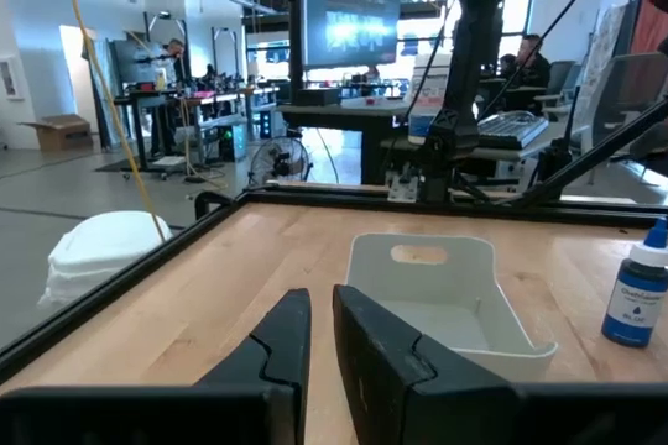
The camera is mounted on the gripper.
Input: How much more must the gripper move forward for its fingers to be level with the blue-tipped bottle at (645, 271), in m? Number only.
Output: 0.213
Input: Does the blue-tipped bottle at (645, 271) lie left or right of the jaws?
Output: right
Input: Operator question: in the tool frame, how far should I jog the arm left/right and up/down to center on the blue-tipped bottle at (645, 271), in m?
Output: right: 0.303, then down: 0.097
